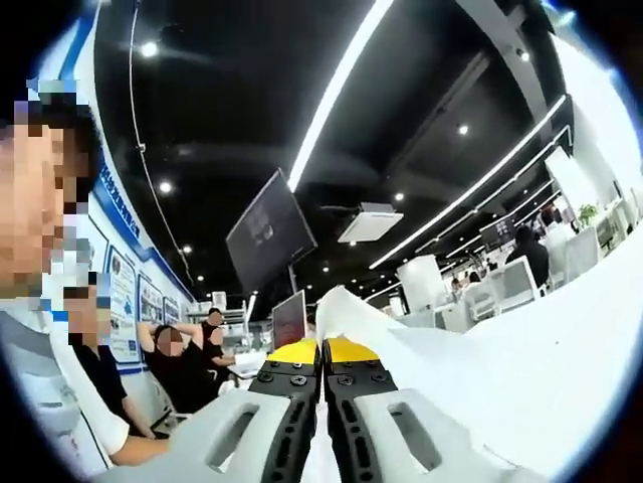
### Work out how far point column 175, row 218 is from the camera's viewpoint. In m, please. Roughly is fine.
It's 2.78 m away.

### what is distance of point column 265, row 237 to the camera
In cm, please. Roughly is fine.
Looks like 89 cm.

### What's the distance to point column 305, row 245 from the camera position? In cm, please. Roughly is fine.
Point column 305, row 245 sits about 74 cm away.

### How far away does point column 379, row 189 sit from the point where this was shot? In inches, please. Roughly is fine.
130 in from the camera.

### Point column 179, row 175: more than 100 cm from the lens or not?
yes

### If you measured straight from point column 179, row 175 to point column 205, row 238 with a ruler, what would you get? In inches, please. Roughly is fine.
59 in

